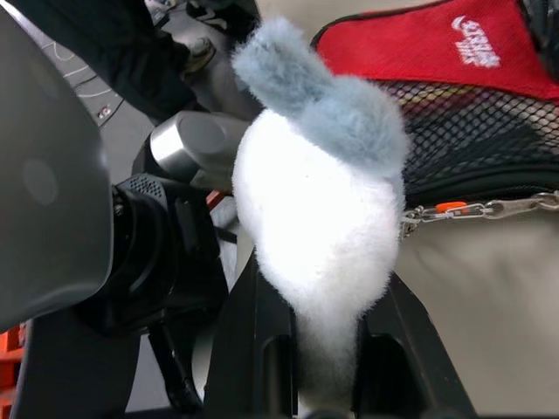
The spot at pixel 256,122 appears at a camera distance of 7.9 cm.
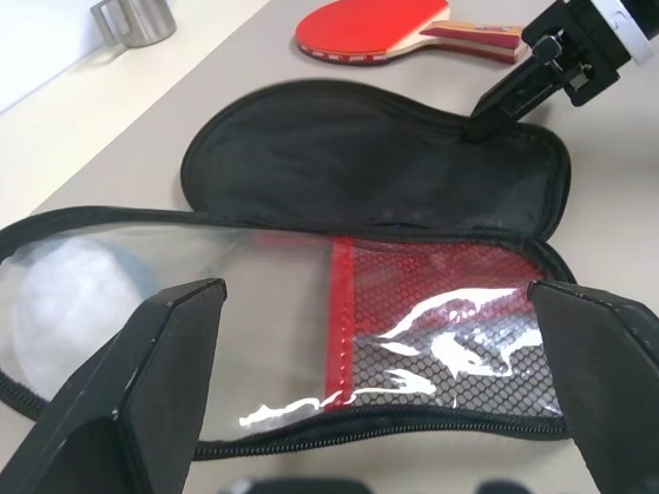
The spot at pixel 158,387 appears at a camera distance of 6.8 cm.
